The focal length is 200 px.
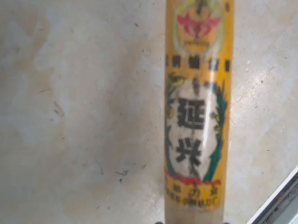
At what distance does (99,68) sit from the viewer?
0.119m

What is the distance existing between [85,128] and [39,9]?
6.1 centimetres

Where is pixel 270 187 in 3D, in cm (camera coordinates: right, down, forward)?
(9.1, 5.3, 13.4)

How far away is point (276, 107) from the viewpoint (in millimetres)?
125

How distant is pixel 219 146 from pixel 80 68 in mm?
89

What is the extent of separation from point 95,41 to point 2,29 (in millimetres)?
43

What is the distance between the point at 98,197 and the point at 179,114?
95 mm

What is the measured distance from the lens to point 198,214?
6.1 centimetres

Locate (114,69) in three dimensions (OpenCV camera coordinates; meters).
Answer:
(-0.018, -0.022, 0.119)

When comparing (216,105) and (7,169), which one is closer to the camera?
(216,105)

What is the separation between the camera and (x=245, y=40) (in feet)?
0.386

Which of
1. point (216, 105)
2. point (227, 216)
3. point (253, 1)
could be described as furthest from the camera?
point (227, 216)

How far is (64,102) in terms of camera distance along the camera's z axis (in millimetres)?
121

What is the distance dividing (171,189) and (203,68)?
0.037m

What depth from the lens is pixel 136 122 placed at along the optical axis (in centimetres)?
12.4

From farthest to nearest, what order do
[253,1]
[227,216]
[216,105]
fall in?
1. [227,216]
2. [253,1]
3. [216,105]

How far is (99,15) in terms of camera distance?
11.5cm

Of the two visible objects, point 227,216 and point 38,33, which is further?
point 227,216

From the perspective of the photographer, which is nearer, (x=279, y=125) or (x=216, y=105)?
(x=216, y=105)

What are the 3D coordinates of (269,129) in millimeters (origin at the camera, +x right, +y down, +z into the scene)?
(85, 11, 127)

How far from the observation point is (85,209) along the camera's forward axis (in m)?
0.131

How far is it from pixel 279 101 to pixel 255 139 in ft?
0.097

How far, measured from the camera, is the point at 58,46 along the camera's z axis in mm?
116
